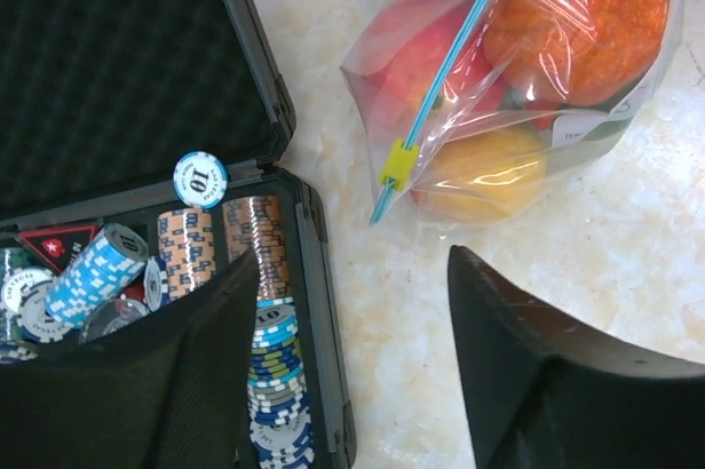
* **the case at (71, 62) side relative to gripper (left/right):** left
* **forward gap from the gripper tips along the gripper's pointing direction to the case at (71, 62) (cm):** 21
